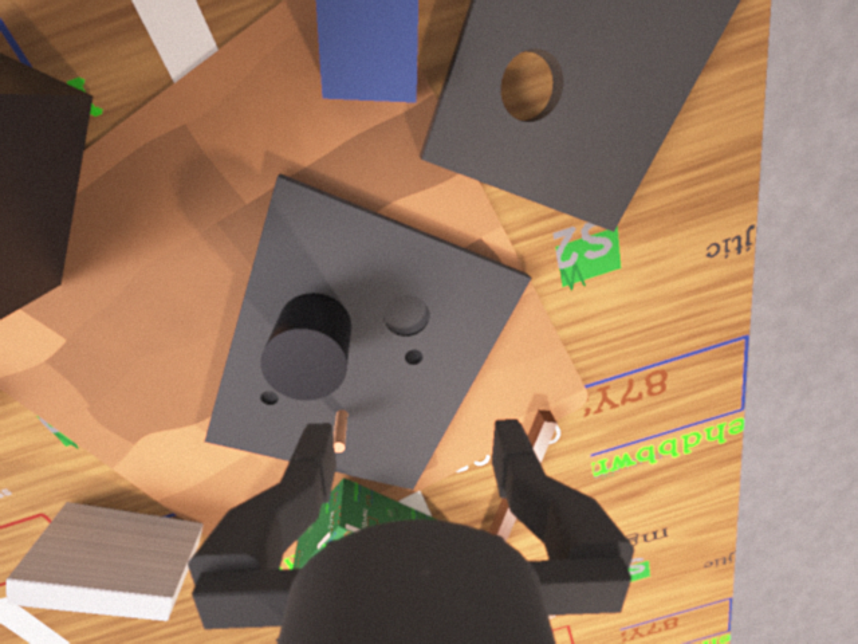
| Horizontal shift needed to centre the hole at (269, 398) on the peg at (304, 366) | 0.064 metres |
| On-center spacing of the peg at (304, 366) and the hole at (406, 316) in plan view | 0.057 metres |
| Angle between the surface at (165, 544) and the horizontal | 90 deg |
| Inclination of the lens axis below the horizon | 62 deg |
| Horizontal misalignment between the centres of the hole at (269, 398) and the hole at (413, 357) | 0.101 metres |
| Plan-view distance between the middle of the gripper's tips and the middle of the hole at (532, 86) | 0.132 metres |
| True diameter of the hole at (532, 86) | 0.032 metres |
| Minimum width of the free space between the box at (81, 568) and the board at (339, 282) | 0.092 metres |
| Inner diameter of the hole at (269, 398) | 0.012 metres |
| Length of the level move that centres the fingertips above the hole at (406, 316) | 0.016 metres |
